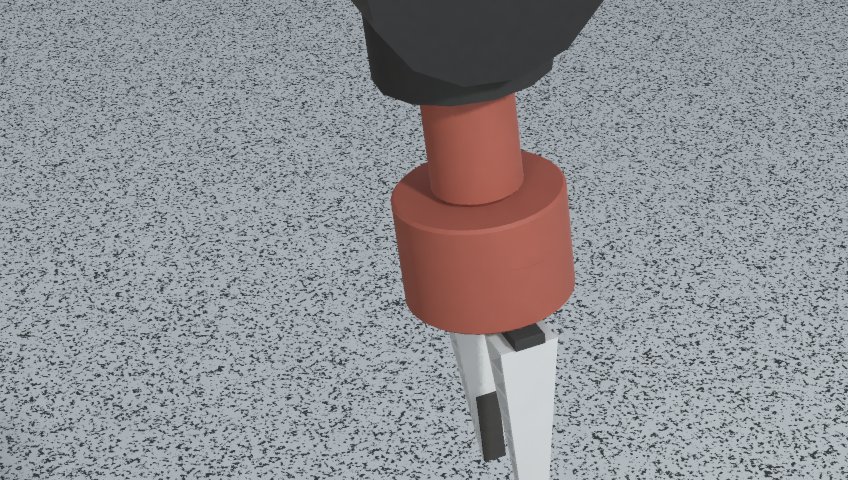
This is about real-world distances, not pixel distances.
distance between the spot at 467,215 and the spot at 359,362: 1.71 meters.
3D distance between the spot at 699,160 and the spot at 53,8: 1.60 meters.
the spot at 699,160 depth (from camera): 3.03 meters.
the spot at 121,44 camera distance: 3.55 meters.
the spot at 459,433 vs the spot at 53,8 farther: The spot at 53,8.
the spot at 160,477 camera range: 2.19 meters.
